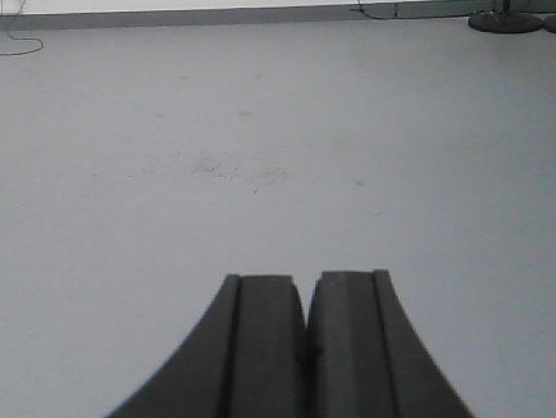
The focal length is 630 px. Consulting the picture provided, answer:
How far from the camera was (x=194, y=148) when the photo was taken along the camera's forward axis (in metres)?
2.263

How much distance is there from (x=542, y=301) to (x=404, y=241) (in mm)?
374

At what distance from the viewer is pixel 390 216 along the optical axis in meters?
1.790

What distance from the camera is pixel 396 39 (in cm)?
328.6

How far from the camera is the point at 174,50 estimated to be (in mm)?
3294

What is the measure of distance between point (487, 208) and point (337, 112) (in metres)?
0.846

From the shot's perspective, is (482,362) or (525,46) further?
(525,46)

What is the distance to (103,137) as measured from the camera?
237.8cm

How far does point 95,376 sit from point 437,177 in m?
1.157

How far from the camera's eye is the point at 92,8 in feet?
12.222

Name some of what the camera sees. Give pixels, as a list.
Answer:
- loose cable [23,51]

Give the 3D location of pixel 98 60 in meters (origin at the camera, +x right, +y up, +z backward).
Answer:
(-0.908, 0.750, -3.206)

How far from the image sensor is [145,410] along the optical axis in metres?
0.103

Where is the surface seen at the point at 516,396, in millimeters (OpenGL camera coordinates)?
(455, -355, -1228)

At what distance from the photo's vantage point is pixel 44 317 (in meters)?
1.514

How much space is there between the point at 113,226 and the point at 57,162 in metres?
0.527

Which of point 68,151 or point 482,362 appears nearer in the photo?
point 482,362

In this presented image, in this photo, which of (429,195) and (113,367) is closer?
(113,367)
